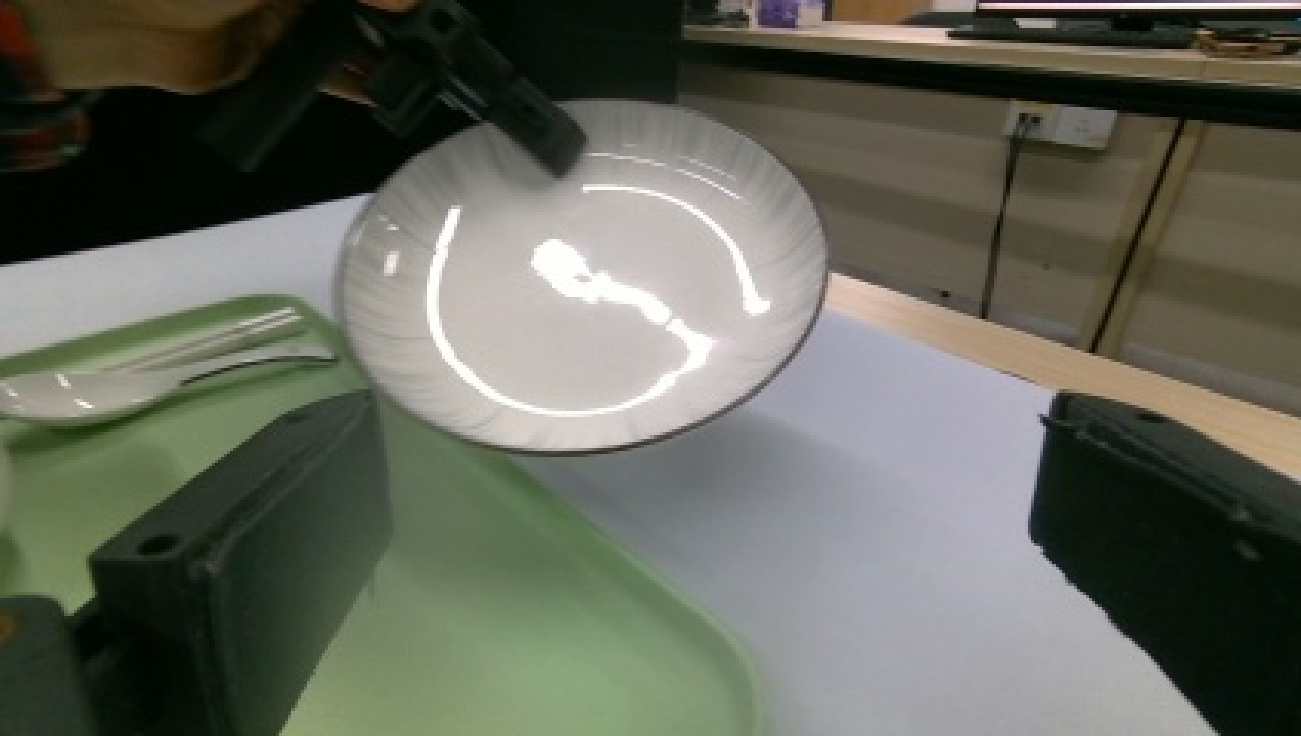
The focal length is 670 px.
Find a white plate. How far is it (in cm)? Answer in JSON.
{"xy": [575, 308], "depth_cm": 26.9}
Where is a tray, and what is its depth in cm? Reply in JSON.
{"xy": [517, 633], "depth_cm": 20.3}
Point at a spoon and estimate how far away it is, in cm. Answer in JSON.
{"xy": [78, 397], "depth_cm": 29.9}
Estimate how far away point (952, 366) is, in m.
0.35
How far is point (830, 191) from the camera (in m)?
1.56
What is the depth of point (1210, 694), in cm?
6.5
